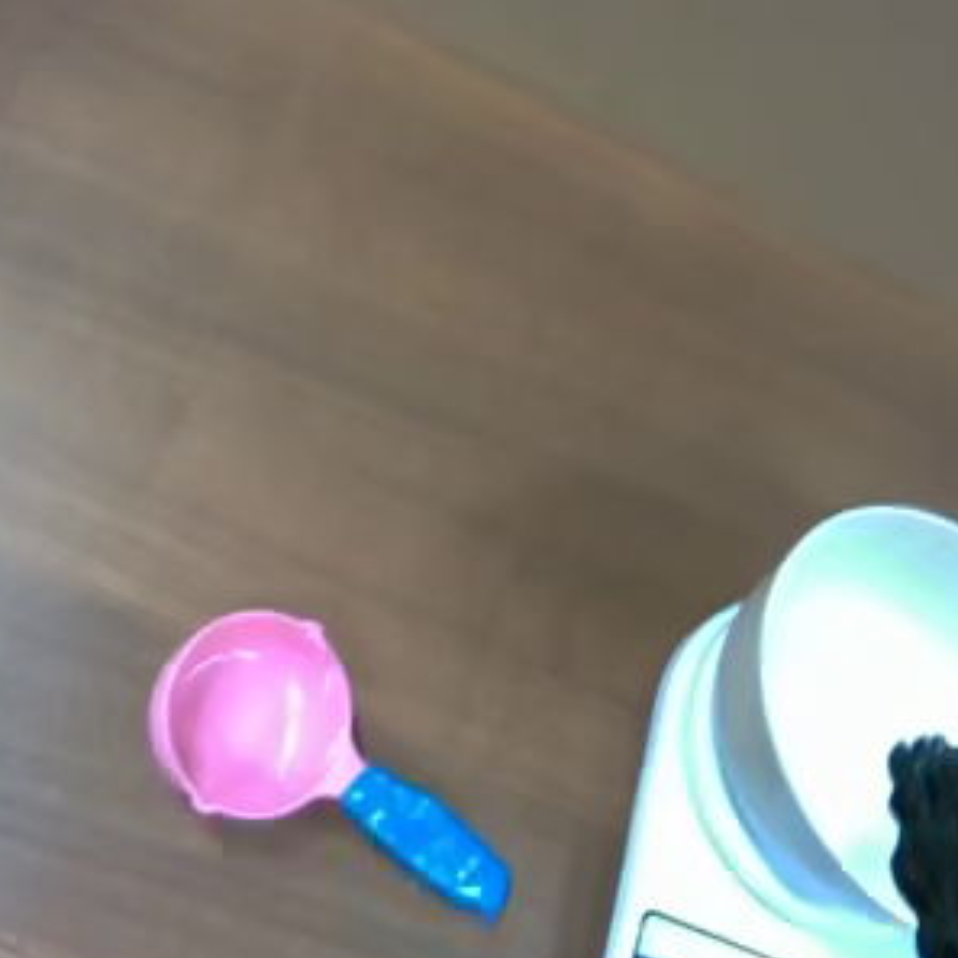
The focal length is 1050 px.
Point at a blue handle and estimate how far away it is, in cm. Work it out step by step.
Pixel: (411, 824)
Edges: (354, 779), (504, 902)
Apparent size = √((504 − 354)² + (902 − 779)²) = 194 px
Physical size ≈ 7.7 cm
Depth = focal length × physical size / apparent size = 1050 × 7.7 / 194 = 41.7 cm
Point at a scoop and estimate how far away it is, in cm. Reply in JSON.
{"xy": [253, 743], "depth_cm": 40.4}
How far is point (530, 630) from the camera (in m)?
0.471
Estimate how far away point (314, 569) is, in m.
0.451
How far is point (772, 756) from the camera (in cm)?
37.1
